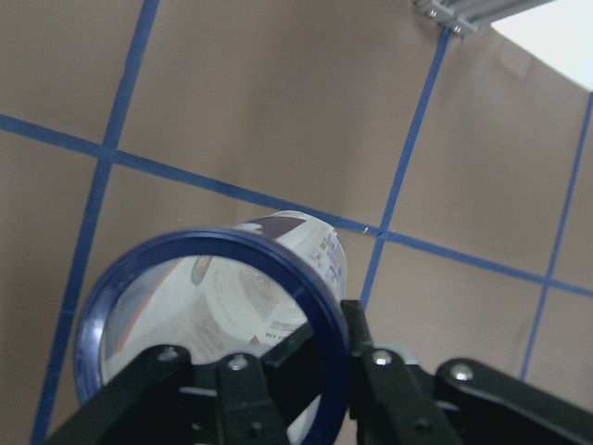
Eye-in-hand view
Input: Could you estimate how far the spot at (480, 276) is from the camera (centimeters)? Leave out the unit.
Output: 47
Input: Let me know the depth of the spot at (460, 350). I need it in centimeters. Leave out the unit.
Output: 47
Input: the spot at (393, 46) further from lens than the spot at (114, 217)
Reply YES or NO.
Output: YES
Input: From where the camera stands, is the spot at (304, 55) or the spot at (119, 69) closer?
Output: spot at (119, 69)
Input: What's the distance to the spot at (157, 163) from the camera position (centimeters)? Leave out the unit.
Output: 32
